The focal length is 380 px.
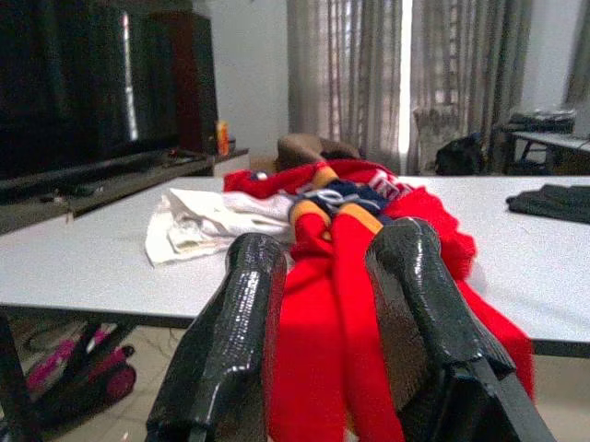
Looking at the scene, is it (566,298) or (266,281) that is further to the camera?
(566,298)

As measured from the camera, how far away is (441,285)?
0.234 feet

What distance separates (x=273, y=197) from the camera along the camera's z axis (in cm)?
52.5

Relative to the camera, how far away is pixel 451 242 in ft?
1.224

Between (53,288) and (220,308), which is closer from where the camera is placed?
(220,308)

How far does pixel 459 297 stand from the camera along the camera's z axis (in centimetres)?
7.0

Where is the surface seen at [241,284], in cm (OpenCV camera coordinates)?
(-1.1, 1.2, 7.4)

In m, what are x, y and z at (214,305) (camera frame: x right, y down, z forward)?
(-0.015, 0.016, 0.071)

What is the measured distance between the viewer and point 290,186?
1.675ft

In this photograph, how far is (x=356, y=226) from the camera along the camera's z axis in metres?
0.399

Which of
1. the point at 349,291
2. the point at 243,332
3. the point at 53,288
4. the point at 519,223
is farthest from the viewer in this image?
the point at 519,223

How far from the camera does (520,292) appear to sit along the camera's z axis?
1.297 ft

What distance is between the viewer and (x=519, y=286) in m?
0.409

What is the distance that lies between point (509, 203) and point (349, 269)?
1.686 ft

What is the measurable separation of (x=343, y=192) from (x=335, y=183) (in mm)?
18

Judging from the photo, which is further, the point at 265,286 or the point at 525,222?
the point at 525,222

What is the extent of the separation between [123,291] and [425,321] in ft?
1.364

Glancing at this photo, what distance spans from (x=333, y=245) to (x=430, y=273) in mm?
311

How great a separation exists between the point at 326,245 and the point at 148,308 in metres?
0.191

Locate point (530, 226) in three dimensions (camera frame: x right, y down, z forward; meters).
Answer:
(0.376, 0.006, 0.598)

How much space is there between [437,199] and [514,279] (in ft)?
0.448

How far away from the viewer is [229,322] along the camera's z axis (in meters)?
0.065

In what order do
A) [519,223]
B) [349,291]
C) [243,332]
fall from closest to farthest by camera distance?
[243,332] → [349,291] → [519,223]
